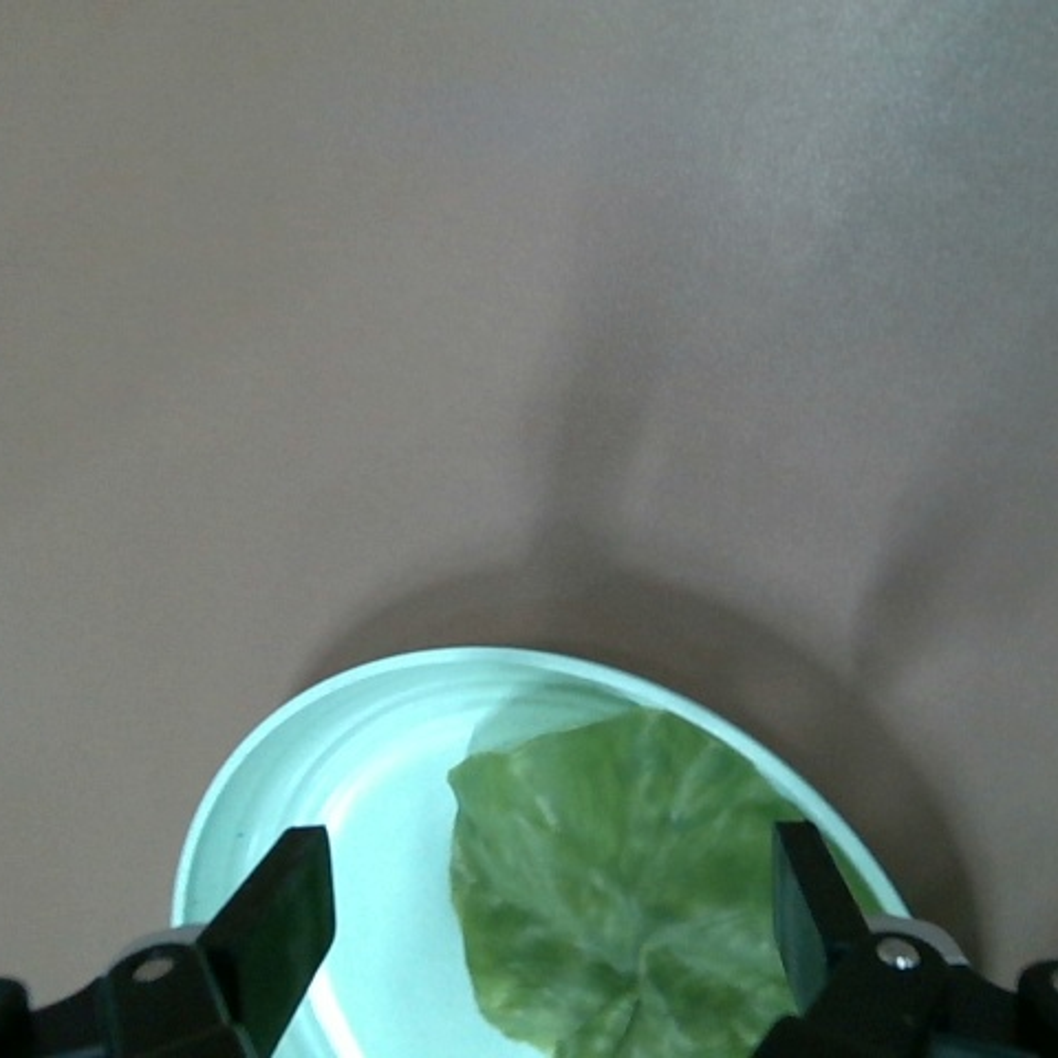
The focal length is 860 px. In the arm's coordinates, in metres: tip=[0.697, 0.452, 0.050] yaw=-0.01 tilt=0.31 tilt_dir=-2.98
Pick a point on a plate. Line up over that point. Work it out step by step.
Plate: pixel (318, 761)
Going straight down, the gripper lands at: (594, 783)
Gap right in the picture ~ -0.074 m
Gap up in the picture ~ -0.005 m, after correcting for the viewing angle (in raw pixels, the point is above the landing spot)
Picture right, in the arm's axes = (cos(yaw), sin(yaw)) = (cos(-0.01), sin(-0.01)) = (1.000, -0.010)
Picture up, in the arm's axes = (-sin(yaw), cos(yaw)) = (0.010, 1.000)
Move = gap right * picture right + gap up * picture up = -0.074 * (1.000, -0.010) + (-0.005) * (0.010, 1.000) = (-0.074, -0.004) m
Goal = tip + move = (0.697, 0.452) + (-0.074, -0.004) = (0.623, 0.448) m
Distance to move = sqrt((-0.074)**2 + (-0.004)**2) = 0.074 m
Lined up already (within 0.02 m)? 0.074 >= 0.02, so no
